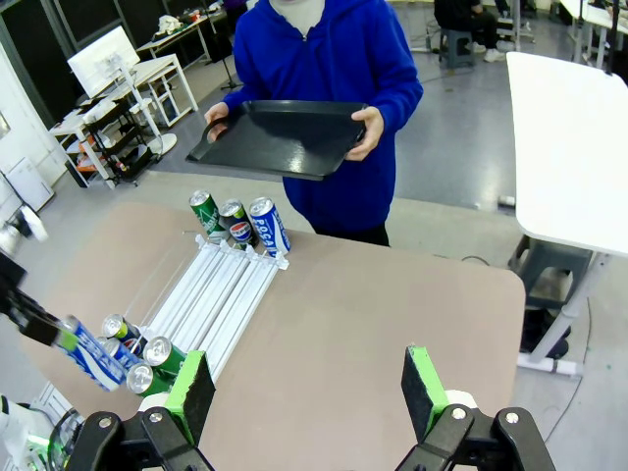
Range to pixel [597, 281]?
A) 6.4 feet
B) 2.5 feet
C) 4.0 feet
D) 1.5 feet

B

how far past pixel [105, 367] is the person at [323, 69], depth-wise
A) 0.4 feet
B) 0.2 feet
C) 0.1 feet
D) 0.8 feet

D

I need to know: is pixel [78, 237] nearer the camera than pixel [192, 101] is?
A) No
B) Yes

B

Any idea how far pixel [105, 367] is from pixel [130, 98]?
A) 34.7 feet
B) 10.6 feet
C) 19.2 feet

B

